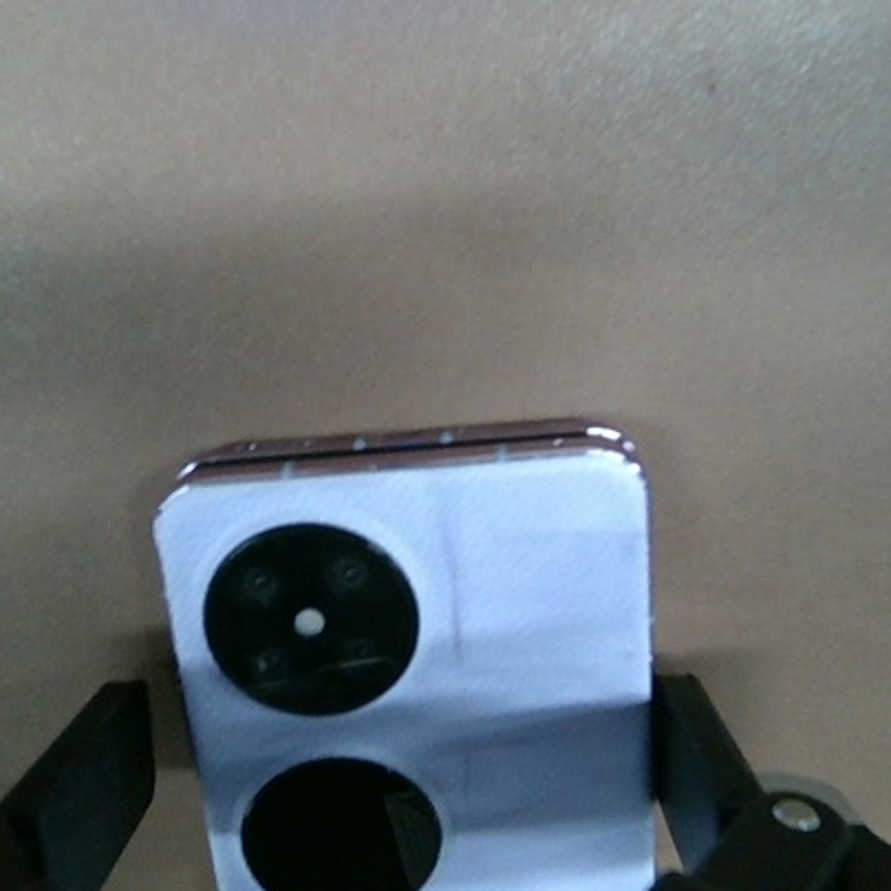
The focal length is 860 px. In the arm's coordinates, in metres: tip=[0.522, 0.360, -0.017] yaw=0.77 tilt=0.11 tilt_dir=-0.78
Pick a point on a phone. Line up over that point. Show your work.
Phone: at (413, 609)
Going straight down, the gripper lands at: (403, 691)
Gap right in the image ≈ 0.004 m
Gap up in the image ≈ 0.034 m
Image right, in the arm's axes = (cos(yaw), sin(yaw)) = (cos(0.77), sin(0.77)) = (0.718, 0.696)
Image up, in the arm's axes = (-sin(yaw), cos(yaw)) = (-0.696, 0.718)
Move = gap right × image right + gap up × image up = 0.004 × (0.718, 0.696) + 0.034 × (-0.696, 0.718) = (-0.021, 0.027) m
Goal = tip + move = (0.522, 0.360) + (-0.021, 0.027) = (0.501, 0.387) m
Distance to move = √((-0.021)² + 0.027²) = 0.034 m
Lined up before the move (within 0.02 m)? 0.034 ≥ 0.02, so no
